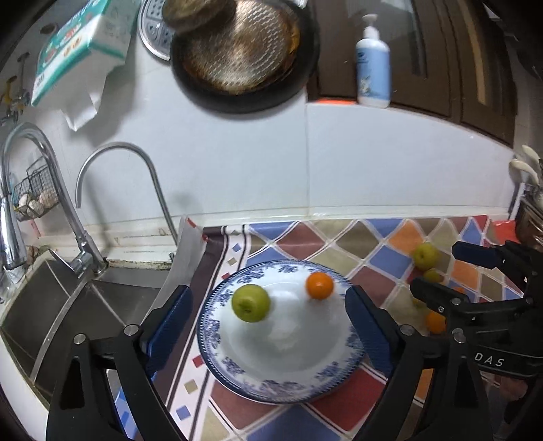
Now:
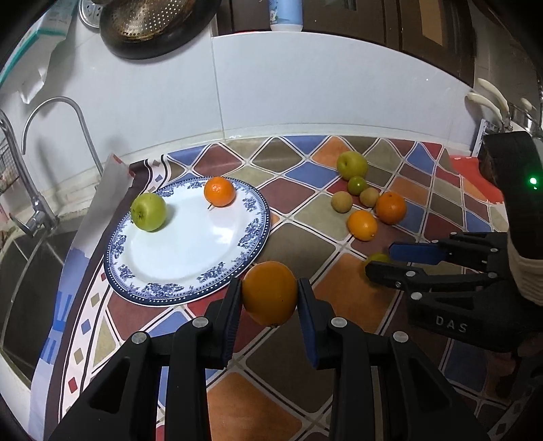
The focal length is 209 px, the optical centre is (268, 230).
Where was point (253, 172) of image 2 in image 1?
[339, 257]
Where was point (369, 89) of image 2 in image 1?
[439, 170]
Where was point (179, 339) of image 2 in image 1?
on the gripper
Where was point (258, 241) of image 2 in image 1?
[363, 341]
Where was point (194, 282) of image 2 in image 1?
[314, 381]
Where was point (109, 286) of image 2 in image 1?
[208, 375]
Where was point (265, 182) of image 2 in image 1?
[353, 271]
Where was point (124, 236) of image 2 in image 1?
[217, 322]
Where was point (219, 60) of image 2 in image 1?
[312, 132]
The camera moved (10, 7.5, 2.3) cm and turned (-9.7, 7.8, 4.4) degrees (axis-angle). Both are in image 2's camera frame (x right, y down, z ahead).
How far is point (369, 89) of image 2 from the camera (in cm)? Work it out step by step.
Same point in image 1: (439, 170)
Lens distortion: too large to triangulate
Depth by eye ~ 30.6 cm
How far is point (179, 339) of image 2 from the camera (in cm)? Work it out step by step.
Same point in image 1: it moves with the camera, so can't triangulate
Depth by eye ~ 6.3 cm
